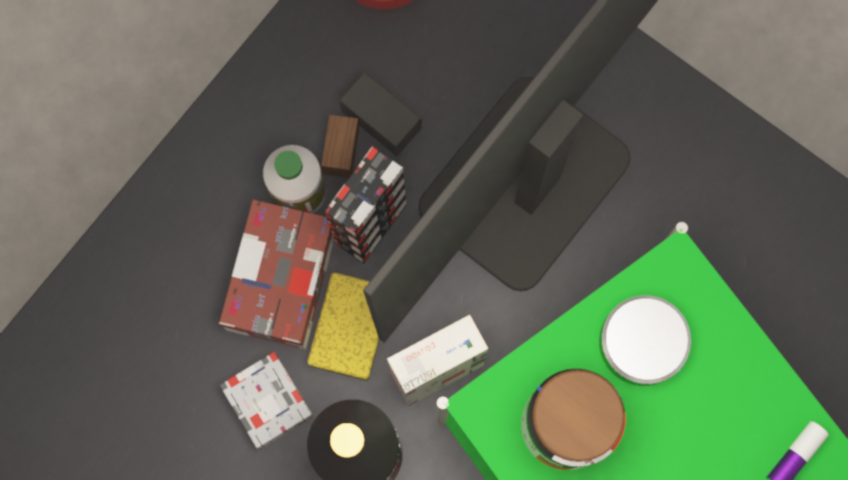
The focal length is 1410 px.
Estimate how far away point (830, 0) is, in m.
2.687
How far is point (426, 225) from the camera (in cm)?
117.5
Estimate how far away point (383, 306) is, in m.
1.278
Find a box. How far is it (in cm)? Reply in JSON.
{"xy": [367, 205], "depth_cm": 146.9}
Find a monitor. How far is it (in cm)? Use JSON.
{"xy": [508, 151], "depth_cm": 130.8}
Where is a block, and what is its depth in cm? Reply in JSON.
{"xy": [381, 114], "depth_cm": 163.2}
